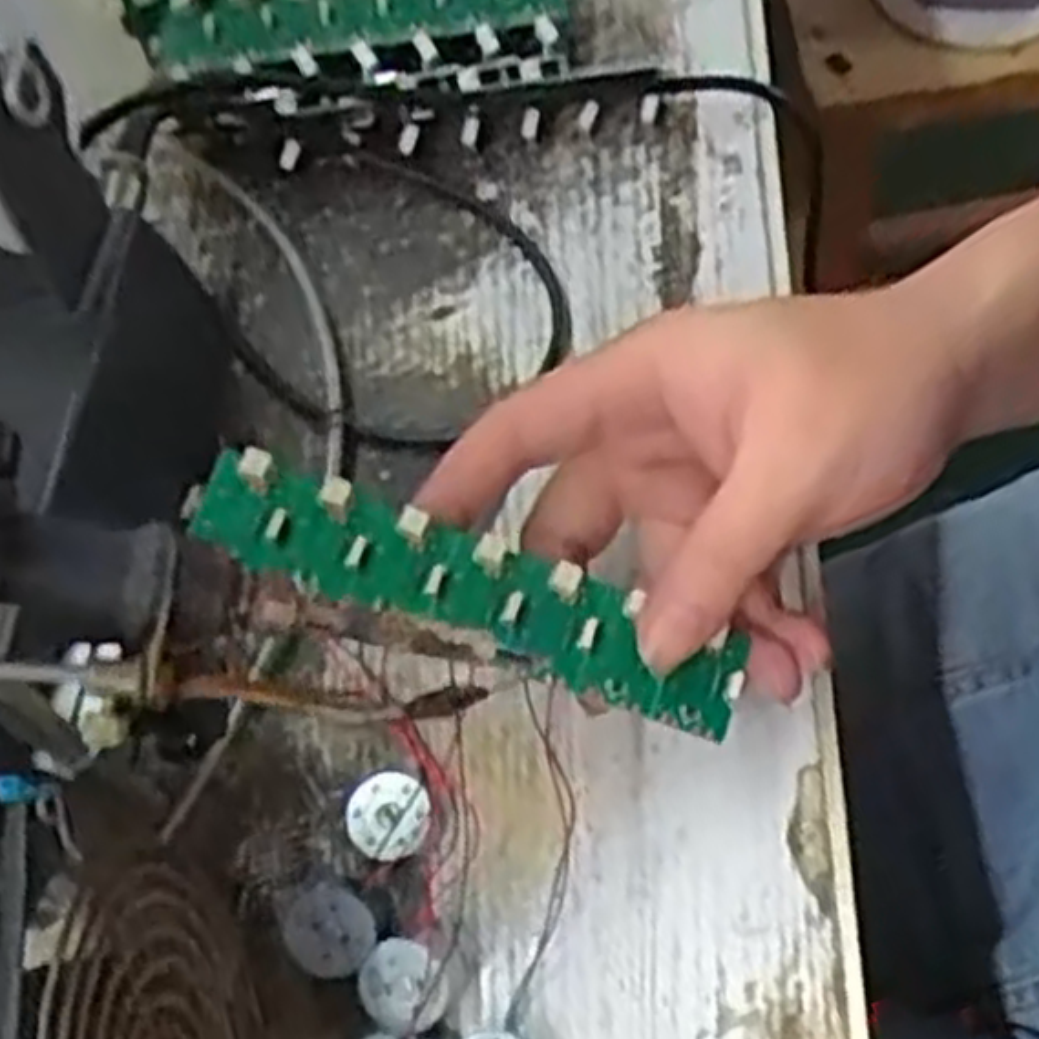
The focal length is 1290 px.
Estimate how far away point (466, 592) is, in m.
0.31
